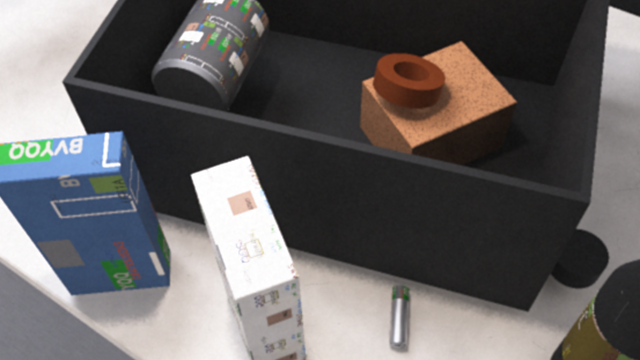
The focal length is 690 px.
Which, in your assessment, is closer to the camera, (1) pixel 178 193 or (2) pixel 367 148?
(2) pixel 367 148

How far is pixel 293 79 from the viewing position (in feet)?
2.40

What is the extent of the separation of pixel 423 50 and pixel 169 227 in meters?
0.32

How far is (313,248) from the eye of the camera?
1.996ft

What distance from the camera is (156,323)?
1.913ft

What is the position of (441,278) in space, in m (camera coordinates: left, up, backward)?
(-0.101, -0.082, -0.583)

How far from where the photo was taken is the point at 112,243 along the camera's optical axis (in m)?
0.53

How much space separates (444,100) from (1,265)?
1382 millimetres

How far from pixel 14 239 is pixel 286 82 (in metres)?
0.31

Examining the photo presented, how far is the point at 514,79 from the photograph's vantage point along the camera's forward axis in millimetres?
725

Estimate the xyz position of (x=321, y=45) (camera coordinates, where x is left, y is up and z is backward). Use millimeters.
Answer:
(-1, 148, -757)

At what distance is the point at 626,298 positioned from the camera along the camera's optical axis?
42.6 centimetres

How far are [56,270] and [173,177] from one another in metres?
0.12

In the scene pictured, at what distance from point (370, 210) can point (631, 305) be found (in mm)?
188

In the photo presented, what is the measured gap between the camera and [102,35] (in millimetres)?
538

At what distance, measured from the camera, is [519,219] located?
18.96 inches

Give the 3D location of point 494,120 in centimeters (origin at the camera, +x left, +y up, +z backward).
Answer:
(-15.7, 5.3, -62.8)

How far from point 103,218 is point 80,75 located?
113 mm

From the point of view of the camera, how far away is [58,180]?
45.6 centimetres
